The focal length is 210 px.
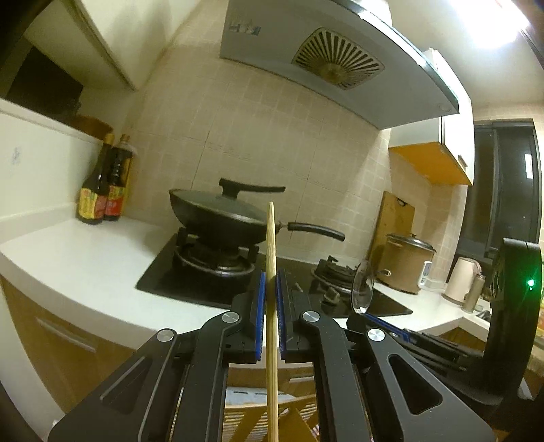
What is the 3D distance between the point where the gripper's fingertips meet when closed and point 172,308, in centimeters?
23.0

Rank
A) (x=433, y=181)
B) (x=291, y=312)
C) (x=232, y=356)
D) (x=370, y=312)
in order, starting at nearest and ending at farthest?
(x=232, y=356) < (x=291, y=312) < (x=370, y=312) < (x=433, y=181)

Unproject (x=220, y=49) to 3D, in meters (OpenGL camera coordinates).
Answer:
(-0.231, 0.793, -0.667)

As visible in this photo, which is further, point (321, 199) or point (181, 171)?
point (321, 199)

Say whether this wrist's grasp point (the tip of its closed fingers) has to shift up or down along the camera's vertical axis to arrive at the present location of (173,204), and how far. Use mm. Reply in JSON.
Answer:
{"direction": "up", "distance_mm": 86}

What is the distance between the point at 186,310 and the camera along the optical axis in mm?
287

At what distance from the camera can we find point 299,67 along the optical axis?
71.1 cm

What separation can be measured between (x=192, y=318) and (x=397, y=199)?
1190 millimetres

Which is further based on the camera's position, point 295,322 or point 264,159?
point 264,159

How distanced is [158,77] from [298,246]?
98.6 centimetres

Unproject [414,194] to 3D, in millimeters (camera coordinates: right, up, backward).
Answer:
(930, 200, -1119)

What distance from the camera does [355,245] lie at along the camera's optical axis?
1026mm

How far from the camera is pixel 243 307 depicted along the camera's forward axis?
88 millimetres

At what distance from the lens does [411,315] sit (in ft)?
1.640

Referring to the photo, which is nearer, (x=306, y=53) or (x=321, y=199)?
(x=306, y=53)

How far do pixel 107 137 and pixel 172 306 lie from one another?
53.8 cm

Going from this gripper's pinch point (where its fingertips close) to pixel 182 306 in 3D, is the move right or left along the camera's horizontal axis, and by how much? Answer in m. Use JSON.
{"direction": "left", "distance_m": 0.143}

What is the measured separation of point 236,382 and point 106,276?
285 mm

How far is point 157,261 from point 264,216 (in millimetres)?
273

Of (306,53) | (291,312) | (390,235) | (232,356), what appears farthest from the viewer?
(390,235)

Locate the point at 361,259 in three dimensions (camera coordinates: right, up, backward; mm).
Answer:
(485, -184, -1053)

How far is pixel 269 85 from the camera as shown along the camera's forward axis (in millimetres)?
767

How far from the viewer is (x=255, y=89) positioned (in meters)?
0.754

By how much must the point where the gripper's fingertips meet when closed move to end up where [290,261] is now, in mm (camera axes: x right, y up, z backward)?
(73, -104, -668)

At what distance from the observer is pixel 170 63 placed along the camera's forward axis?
621 millimetres

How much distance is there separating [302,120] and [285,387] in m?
0.942

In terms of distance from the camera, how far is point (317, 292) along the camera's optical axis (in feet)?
1.745
